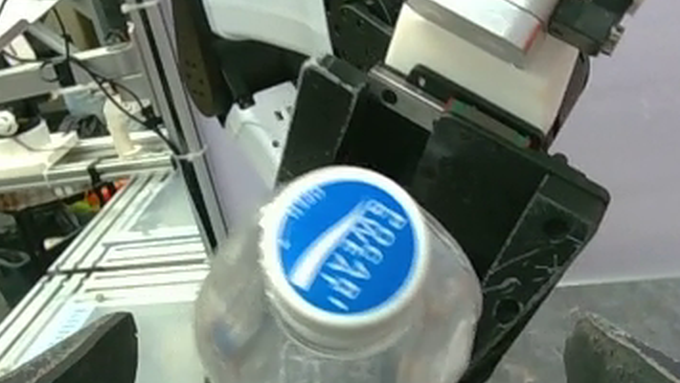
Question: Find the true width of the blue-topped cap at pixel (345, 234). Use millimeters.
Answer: approximately 28 mm

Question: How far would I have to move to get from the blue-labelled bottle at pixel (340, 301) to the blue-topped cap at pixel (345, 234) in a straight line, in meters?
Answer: approximately 0.012 m

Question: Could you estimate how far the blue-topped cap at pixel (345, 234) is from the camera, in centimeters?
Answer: approximately 13.1 cm

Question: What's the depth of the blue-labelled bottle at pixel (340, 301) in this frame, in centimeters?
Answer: approximately 12.8 cm

